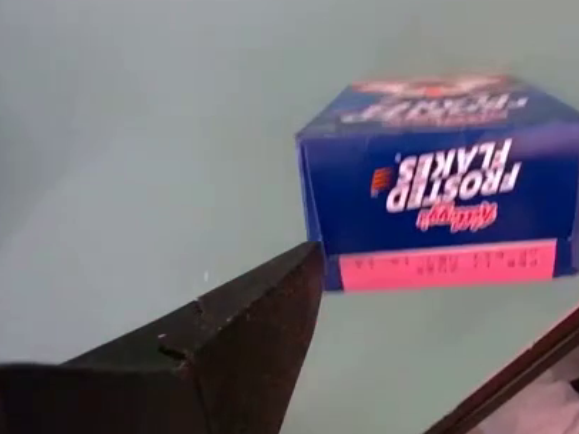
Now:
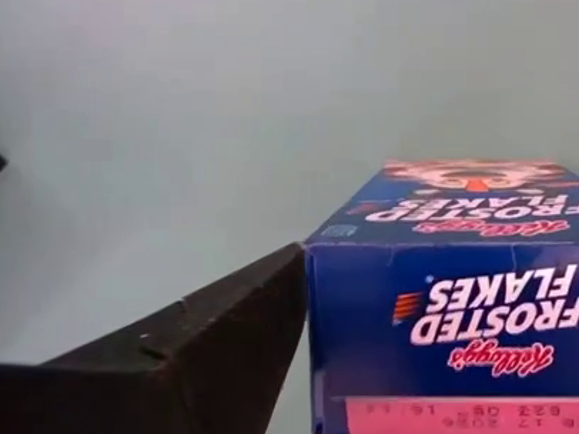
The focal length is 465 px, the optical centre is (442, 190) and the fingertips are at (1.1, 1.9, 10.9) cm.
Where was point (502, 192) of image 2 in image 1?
[455, 94]
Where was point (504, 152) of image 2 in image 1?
[454, 66]
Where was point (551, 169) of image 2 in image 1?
[499, 78]
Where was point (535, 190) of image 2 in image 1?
[482, 92]
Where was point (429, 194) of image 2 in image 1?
[394, 99]
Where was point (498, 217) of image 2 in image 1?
[451, 113]
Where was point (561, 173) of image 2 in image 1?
[507, 80]
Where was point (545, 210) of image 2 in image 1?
[490, 106]
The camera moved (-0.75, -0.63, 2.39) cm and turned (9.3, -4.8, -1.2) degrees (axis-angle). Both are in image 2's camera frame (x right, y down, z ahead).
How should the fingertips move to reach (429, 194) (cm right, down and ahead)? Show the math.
Match in image 1: (394, 99)
Lens distortion: small
Without the rotation = (394, 99) rotated by (-9.3, 4.8, 1.2) degrees = (435, 175)
Parallax in y = 175 - 194 = -19 px
Pixels from centre = 175 - 190 = -15 px
Depth = (focal length * move down - pixels from centre * move ahead) / parallax = (465 * (-0.63) - (-15) * 2.39) / (-19) = (-292.95 - (-35.85)) / (-19) = -257.1 / (-19) = 13.5 cm
Right of the camera = (x - centre x) * depth / focal length = (429 - 442) * 13.5 / 465 = -0.4 cm
Down from the camera = (y - centre y) * depth / focal length = (194 - 190) * 13.5 / 465 = 0.1 cm
Offset = (right, down, depth) - fingertips = (-0.4, 0.1, 13.5) - (1.1, 1.9, 10.9) = (-1.5, -1.8, 2.6) cm
Between the fingers? no
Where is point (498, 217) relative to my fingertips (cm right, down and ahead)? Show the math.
Match in image 1: (451, 113)
Lens distortion: small
Without the rotation = (451, 113) rotated by (-9.3, 4.8, 1.2) degrees = (491, 190)
Parallax in y = 190 - 217 = -27 px
Pixels from centre = 190 - 190 = 0 px
Depth = (focal length * move down - pixels from centre * move ahead) / parallax = (465 * (-0.63) - 0 * 2.39) / (-27) = (-292.95 - 0) / (-27) = -292.95 / (-27) = 10.8 cm
Right of the camera = (x - centre x) * depth / focal length = (498 - 442) * 10.8 / 465 = 1.3 cm
Down from the camera = (y - centre y) * depth / focal length = (217 - 190) * 10.8 / 465 = 0.6 cm
Offset = (right, down, depth) - fingertips = (1.3, 0.6, 10.8) - (1.1, 1.9, 10.9) = (0.2, -1.3, -0.1) cm
Between the fingers? maybe
